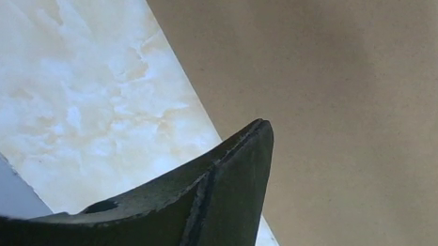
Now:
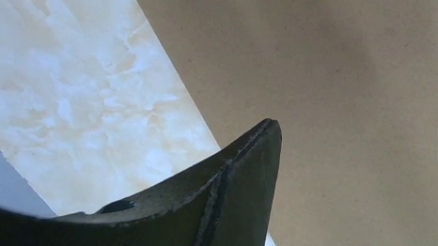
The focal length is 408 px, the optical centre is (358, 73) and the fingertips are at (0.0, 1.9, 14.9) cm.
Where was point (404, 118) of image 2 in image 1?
[410, 125]
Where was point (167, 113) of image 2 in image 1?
[177, 121]
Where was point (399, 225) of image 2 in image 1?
[403, 228]
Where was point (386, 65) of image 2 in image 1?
[394, 74]
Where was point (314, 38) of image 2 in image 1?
[325, 48]
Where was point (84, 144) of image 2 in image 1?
[92, 151]
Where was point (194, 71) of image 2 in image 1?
[205, 80]
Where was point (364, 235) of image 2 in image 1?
[368, 238]
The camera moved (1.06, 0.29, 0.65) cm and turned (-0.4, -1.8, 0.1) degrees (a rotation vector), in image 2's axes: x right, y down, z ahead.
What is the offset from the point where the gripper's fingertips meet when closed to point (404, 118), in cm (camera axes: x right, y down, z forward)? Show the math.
In image 1: (410, 125)
Lens distortion: small
Corrected for the turn = (410, 125) rotated by (0.4, 1.8, -0.1) degrees = (423, 122)
Parallax in x = 423 - 404 = 19 px
Pixels from centre = 423 - 358 = 65 px
Depth = (focal length * move right - pixels from centre * move ahead) / parallax = (408 * 1.06 - 65 * 0.65) / 19 = (432.48 - 42.25) / 19 = 390.23 / 19 = 20.5 cm
Right of the camera = (x - centre x) * depth / focal length = (404 - 358) * 20.5 / 408 = 2.3 cm
Down from the camera = (y - centre y) * depth / focal length = (118 - 73) * 20.5 / 408 = 2.3 cm
Offset = (right, down, depth) - fingertips = (2.3, 2.3, 20.5) - (0.0, 1.9, 14.9) = (2.3, 0.4, 5.6) cm
Would the fingertips close on that exact spot? no
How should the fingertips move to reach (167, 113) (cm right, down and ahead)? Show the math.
In image 1: (177, 121)
Lens distortion: small
Corrected for the turn = (177, 121) rotated by (0.4, 1.8, -0.1) degrees = (192, 118)
Parallax in x = 192 - 167 = 25 px
Pixels from centre = 192 - 358 = -166 px
Depth = (focal length * move right - pixels from centre * move ahead) / parallax = (408 * 1.06 - (-166) * 0.65) / 25 = (432.48 - (-107.9)) / 25 = 540.38 / 25 = 21.6 cm
Right of the camera = (x - centre x) * depth / focal length = (167 - 358) * 21.6 / 408 = -10.1 cm
Down from the camera = (y - centre y) * depth / focal length = (113 - 73) * 21.6 / 408 = 2.1 cm
Offset = (right, down, depth) - fingertips = (-10.1, 2.1, 21.6) - (0.0, 1.9, 14.9) = (-10.1, 0.2, 6.7) cm
Would the fingertips close on that exact spot? no
